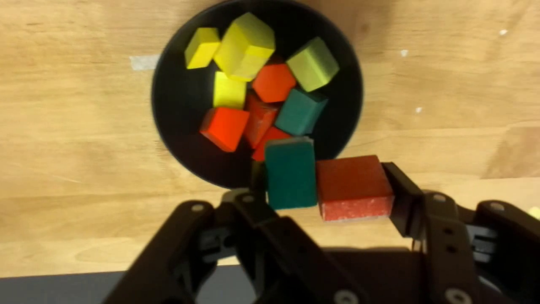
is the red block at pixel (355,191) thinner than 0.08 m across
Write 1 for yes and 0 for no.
1
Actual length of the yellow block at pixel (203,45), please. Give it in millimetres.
Somewhere around 38 mm.
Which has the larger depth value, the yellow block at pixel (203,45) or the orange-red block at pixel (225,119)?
The more distant is the orange-red block.
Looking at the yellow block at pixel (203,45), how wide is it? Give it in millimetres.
Best guess: 21 mm.
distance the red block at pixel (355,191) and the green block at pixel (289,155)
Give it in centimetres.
It's about 3.6 cm.
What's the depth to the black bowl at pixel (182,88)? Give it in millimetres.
Approximately 275 mm.
